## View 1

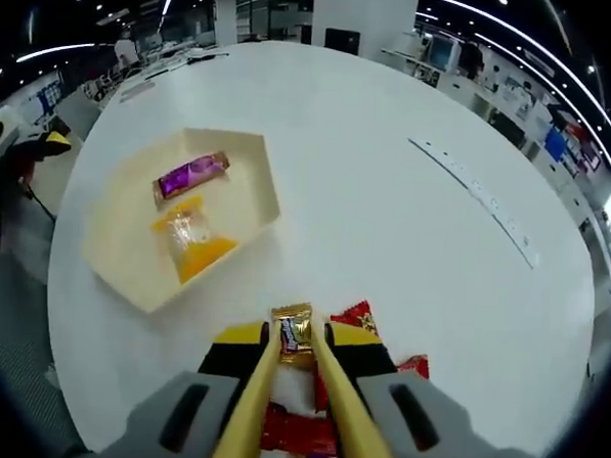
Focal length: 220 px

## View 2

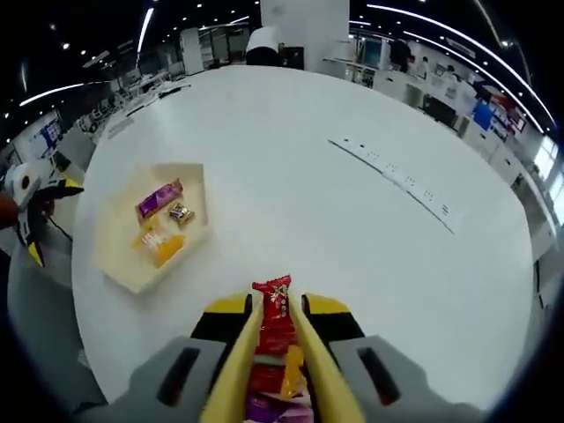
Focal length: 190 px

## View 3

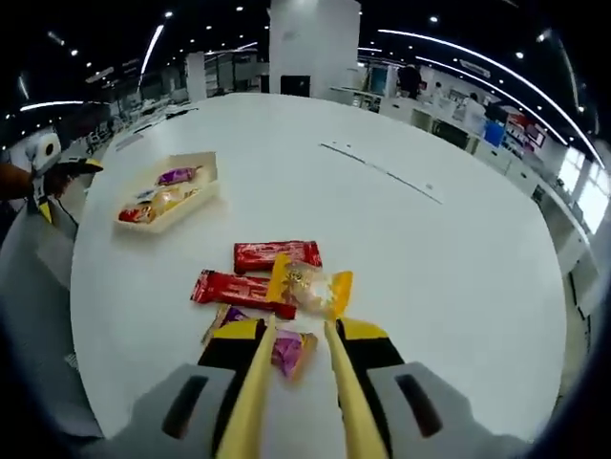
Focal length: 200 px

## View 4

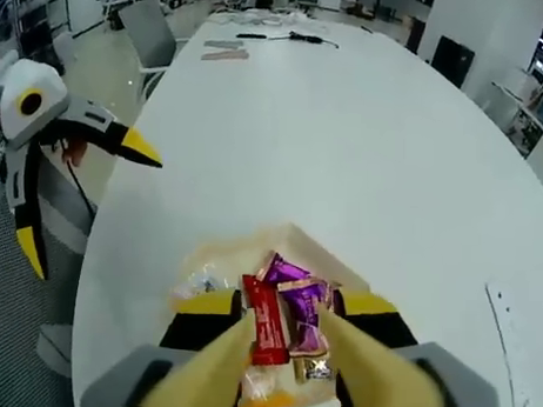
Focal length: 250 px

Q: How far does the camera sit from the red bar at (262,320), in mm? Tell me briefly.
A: I'd say 217mm.
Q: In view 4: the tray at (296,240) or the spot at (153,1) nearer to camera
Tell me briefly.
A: It's the tray at (296,240).
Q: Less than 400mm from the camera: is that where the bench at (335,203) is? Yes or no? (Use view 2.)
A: yes
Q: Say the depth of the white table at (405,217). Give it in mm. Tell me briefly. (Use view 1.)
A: Depth: 204mm.
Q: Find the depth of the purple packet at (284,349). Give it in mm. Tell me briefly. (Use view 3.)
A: Looks like 127mm.
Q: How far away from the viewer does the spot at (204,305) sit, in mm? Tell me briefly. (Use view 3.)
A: I'd say 161mm.
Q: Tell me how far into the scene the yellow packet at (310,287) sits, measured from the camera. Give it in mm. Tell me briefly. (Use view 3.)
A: The depth is 159mm.
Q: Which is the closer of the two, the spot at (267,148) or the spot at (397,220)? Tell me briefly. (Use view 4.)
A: The spot at (397,220) is closer.
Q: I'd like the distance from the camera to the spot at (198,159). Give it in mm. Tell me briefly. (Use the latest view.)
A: Maybe 376mm.
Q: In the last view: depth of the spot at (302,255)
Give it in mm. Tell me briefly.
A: Depth: 279mm.
